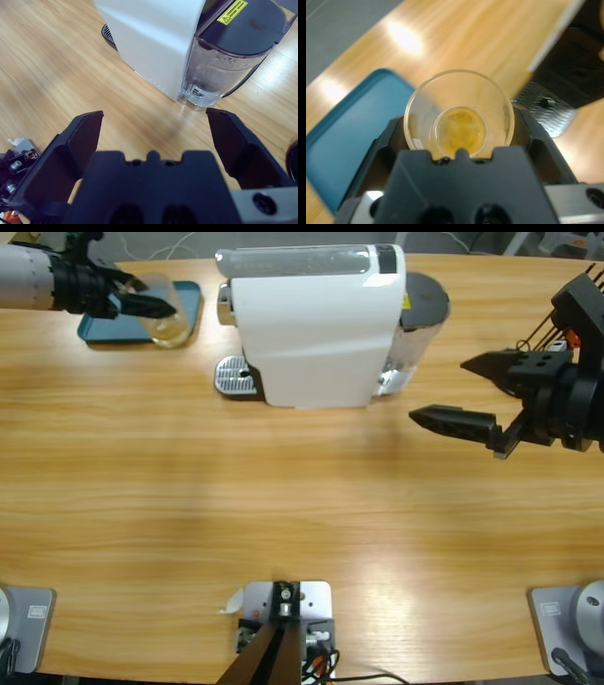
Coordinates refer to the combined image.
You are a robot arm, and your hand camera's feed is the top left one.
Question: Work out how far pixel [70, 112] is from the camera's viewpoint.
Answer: 0.313 m

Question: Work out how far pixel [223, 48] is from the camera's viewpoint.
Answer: 0.136 m

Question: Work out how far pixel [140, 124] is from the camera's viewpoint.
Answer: 0.295 m

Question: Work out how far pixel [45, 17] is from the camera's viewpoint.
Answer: 0.412 m

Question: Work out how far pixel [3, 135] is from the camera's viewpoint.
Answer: 0.308 m

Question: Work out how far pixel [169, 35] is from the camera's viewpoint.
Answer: 0.163 m

